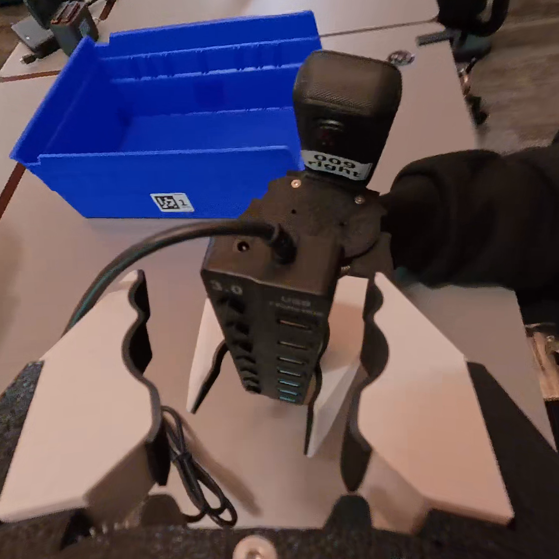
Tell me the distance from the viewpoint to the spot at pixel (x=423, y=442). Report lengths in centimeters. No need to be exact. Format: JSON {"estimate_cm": 7}
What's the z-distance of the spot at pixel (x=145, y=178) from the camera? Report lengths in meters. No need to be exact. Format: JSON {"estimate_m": 0.37}
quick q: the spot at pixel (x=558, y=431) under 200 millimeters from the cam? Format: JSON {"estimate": false}
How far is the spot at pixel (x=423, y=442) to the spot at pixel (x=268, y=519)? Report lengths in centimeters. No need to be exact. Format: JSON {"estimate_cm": 24}
